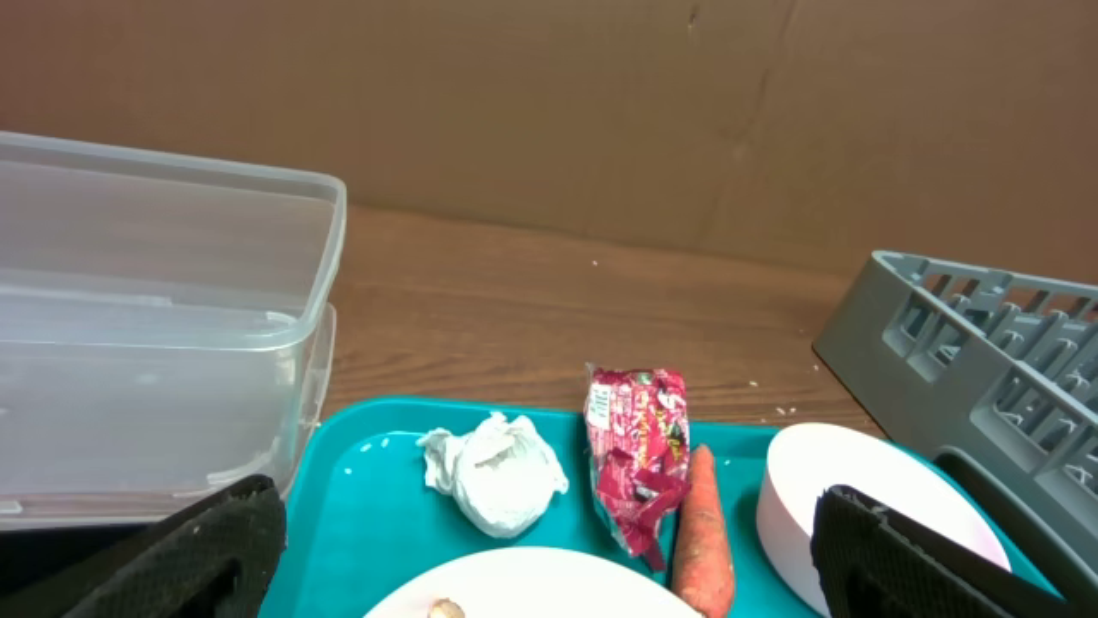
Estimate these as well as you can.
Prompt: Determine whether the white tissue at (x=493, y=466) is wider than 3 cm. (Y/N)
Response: Y.

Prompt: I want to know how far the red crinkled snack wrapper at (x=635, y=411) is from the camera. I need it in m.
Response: Approximately 0.343 m.

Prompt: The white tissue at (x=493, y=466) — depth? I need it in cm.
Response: Approximately 28.3 cm.

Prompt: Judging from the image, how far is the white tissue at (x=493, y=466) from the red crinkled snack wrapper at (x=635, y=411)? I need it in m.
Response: Approximately 0.103 m.

